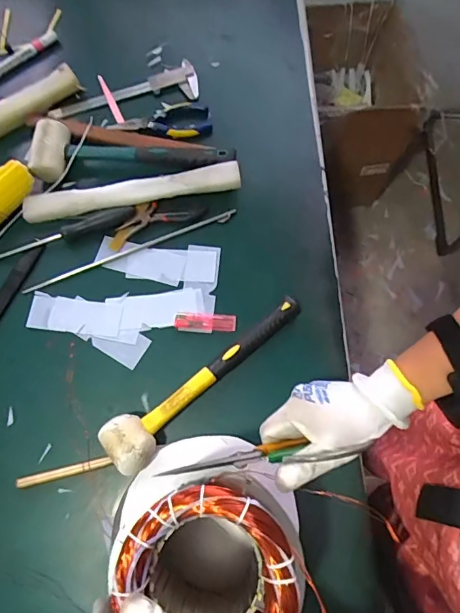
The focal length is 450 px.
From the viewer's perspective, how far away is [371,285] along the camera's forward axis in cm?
142.7

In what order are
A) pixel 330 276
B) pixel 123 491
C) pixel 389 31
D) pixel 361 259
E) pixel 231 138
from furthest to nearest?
pixel 361 259 > pixel 389 31 > pixel 231 138 > pixel 330 276 > pixel 123 491

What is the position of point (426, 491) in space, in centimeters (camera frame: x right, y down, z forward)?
(18.3, 17.2, 41.6)

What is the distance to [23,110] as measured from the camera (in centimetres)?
67.0

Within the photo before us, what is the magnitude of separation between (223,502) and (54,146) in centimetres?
51.9

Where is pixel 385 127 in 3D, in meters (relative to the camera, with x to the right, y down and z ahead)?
(0.395, -0.453, 1.133)

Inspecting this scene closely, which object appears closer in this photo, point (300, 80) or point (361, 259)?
point (300, 80)

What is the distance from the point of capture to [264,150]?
26.59 inches

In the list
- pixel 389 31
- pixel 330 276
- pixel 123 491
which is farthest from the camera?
pixel 389 31

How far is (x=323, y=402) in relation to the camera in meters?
0.388

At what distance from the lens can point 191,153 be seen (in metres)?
0.628

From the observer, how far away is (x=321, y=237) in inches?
24.71

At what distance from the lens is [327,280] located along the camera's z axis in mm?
593

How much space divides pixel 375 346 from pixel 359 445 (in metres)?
1.051

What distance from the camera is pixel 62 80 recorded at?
0.666 metres

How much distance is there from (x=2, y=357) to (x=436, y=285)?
127.6cm

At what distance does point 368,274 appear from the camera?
1.432 metres

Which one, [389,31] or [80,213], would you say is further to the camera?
[389,31]

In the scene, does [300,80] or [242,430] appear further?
[300,80]

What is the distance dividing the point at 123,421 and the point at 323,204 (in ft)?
1.314

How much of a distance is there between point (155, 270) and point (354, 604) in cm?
46.1

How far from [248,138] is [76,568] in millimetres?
608

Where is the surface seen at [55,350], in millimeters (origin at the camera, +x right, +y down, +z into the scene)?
(-223, 56, 572)
